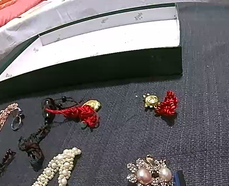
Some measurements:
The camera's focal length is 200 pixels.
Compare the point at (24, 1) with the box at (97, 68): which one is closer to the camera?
box at (97, 68)

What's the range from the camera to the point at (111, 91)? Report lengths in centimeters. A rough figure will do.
22

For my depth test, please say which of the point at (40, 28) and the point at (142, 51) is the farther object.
point at (40, 28)

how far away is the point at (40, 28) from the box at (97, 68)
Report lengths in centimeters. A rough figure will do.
62

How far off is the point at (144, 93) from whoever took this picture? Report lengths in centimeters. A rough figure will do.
20

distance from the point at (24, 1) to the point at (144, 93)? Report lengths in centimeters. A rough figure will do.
170

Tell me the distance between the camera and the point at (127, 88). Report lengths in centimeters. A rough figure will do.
21

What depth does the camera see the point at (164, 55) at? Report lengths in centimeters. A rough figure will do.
20

